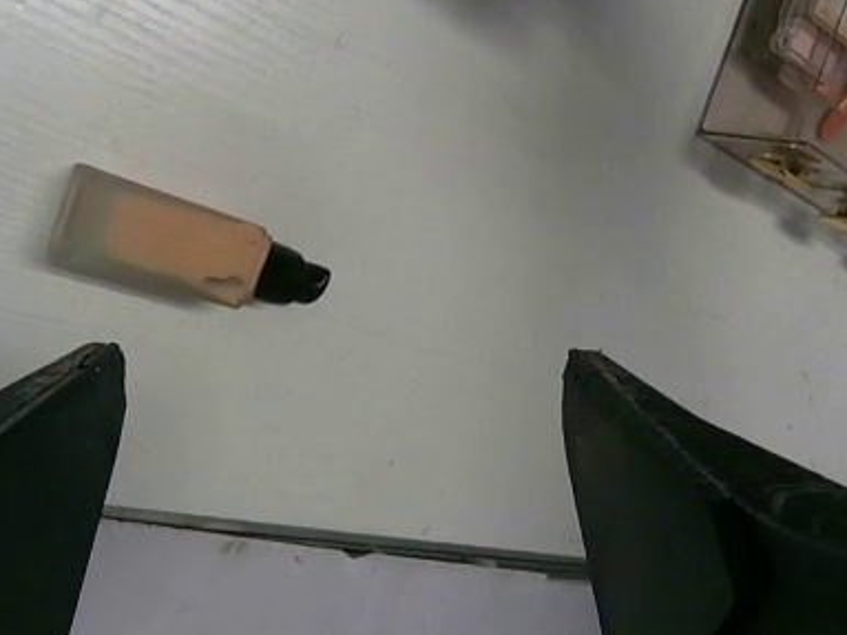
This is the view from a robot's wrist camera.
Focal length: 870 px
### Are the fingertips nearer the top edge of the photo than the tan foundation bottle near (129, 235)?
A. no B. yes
A.

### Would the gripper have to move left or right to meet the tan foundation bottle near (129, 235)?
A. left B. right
A.

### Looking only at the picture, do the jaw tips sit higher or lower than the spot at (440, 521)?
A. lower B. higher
B.

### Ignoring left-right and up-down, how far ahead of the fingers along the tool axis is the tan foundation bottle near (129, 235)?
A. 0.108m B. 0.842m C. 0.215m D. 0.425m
A.

